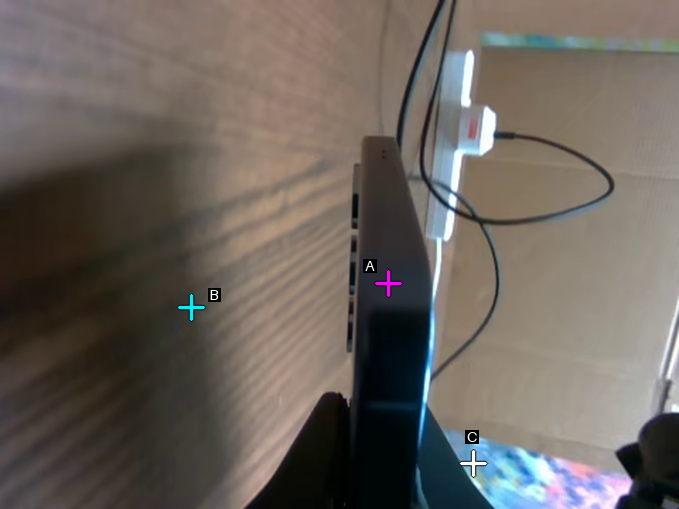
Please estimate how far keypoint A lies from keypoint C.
about 42.9 inches
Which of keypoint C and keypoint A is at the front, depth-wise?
keypoint A
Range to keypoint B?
about 5.3 inches
